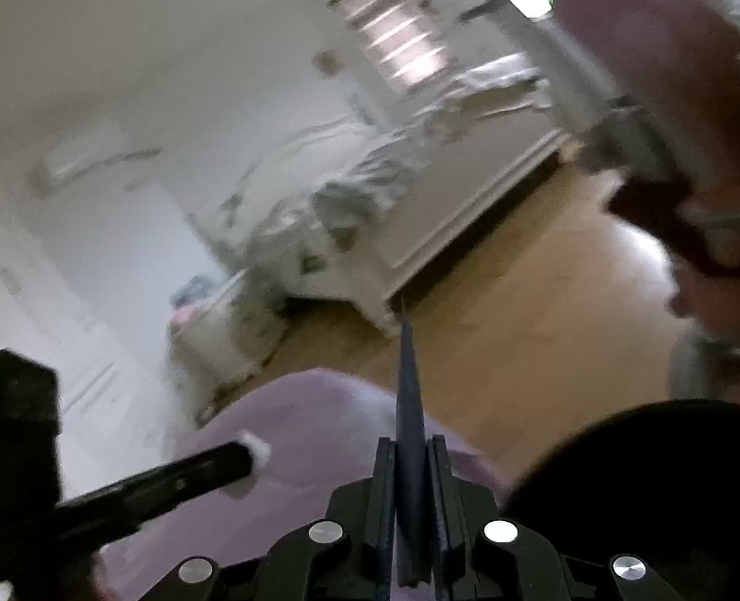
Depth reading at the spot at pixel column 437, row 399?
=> 127 centimetres
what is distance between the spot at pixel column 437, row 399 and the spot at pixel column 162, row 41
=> 395 centimetres
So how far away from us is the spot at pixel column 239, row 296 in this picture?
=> 289 centimetres
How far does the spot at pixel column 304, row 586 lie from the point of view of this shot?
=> 6 centimetres
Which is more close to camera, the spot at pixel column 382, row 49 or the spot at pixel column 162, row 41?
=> The spot at pixel column 162, row 41
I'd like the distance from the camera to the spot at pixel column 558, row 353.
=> 107 centimetres
